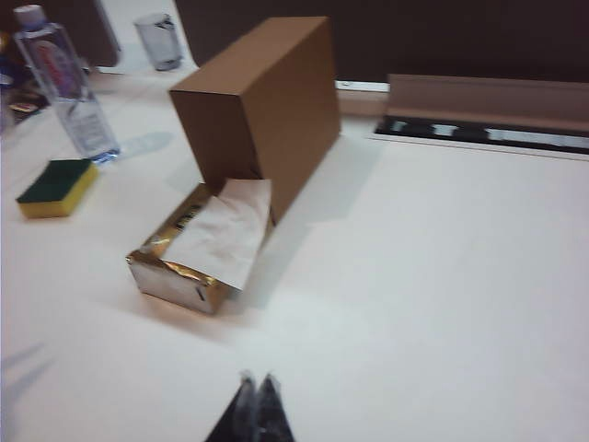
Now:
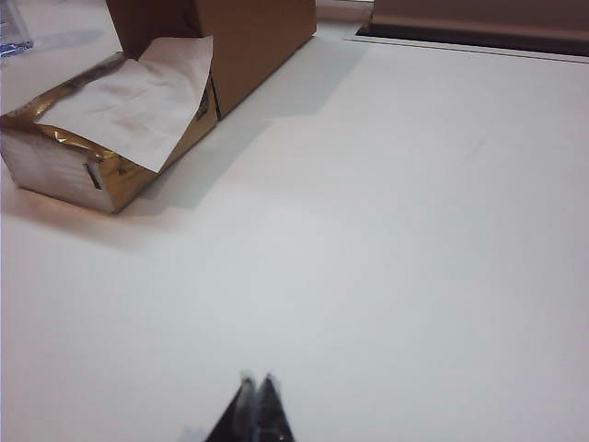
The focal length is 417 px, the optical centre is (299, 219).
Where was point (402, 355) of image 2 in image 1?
[410, 423]
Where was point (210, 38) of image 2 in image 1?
[268, 180]
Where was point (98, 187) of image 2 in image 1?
[203, 299]
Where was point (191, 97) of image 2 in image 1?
[259, 227]
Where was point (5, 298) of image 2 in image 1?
[152, 382]
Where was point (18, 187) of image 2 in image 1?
[142, 292]
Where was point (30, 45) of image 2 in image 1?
[118, 151]
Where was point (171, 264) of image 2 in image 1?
[255, 355]
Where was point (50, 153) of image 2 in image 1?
[171, 278]
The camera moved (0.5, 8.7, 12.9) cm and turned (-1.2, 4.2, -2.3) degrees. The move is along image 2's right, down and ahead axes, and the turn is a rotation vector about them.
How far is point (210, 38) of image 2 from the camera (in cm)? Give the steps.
In image 1: (268, 180)
Lens distortion: small
Corrected for the turn = (268, 180) rotated by (1.2, -4.2, 2.3) degrees = (239, 169)
Disparity in y = 169 - 38 = 131 px
Pixels from centre = 169 - 219 = -50 px
Depth = (focal length * move down - pixels from centre * move ahead) / disparity = (417 * 8.7 - (-50) * 12.9) / 131 = (3627.9 - (-645)) / 131 = 4272.9 / 131 = 32.6 cm
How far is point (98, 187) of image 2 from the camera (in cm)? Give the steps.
In image 1: (203, 299)
Lens distortion: small
Corrected for the turn = (203, 299) rotated by (1.2, -4.2, 2.3) degrees = (168, 287)
Disparity in y = 287 - 187 = 100 px
Pixels from centre = 287 - 219 = 68 px
Depth = (focal length * move down - pixels from centre * move ahead) / disparity = (417 * 8.7 - 68 * 12.9) / 100 = (3627.9 - 877.2) / 100 = 2750.7 / 100 = 27.5 cm
